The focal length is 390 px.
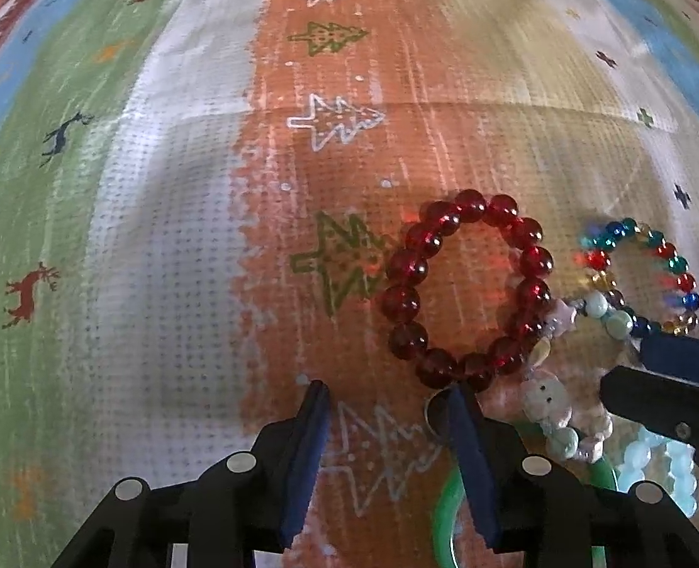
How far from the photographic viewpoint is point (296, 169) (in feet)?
0.493

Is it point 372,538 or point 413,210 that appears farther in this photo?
point 413,210

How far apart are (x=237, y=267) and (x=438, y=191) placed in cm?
8.3

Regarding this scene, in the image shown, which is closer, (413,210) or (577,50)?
(413,210)

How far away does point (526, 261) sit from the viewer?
136mm

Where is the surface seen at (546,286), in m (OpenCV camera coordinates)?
(0.074, 0.000, 0.132)

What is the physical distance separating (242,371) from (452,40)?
0.666 ft

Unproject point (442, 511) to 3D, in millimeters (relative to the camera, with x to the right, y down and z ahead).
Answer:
(28, 73, 106)

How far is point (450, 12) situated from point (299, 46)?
0.103m

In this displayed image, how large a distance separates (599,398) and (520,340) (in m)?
0.044

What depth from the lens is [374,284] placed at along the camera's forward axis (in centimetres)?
13.5

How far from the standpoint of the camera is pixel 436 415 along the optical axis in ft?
0.394

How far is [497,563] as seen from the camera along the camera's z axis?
0.332ft

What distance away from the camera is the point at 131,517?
58 millimetres

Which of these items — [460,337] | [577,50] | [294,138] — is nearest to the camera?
[460,337]

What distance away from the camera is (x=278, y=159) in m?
0.152

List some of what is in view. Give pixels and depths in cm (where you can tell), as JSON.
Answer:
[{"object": "green bangle", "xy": [450, 538]}, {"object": "small metal ring", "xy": [435, 412]}, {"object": "multicolour bead bracelet", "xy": [676, 260]}, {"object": "cloth", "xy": [131, 197], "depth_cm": 14.1}, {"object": "red bead bracelet", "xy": [416, 298]}, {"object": "pale charm bracelet", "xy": [547, 398]}]

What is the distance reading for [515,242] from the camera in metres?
0.141
